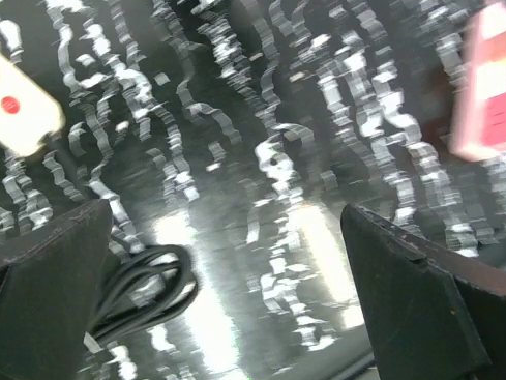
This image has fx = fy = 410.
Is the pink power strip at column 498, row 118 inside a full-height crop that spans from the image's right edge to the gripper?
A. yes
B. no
A
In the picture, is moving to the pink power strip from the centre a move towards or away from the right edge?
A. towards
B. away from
A
